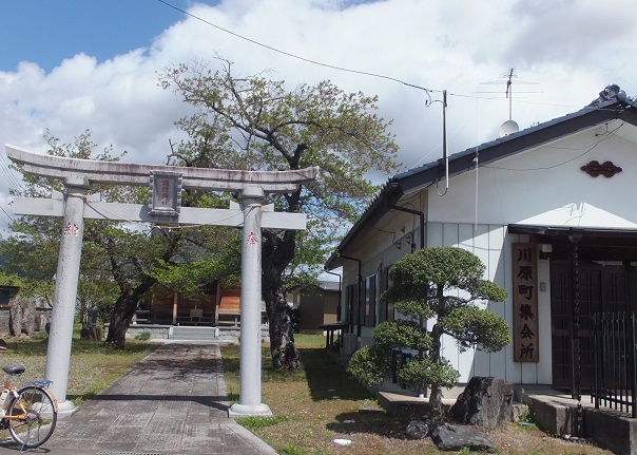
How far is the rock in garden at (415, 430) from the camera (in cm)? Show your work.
Edge pixels: (405, 429), (429, 429)
Physical span ≈ 30.7 cm
Span in the image = 429 − 405 = 24 px
Focal length ≈ 600 px
Depth = focal length × physical span / span in the image = 600 × 30.7 / 24 = 767.5 cm
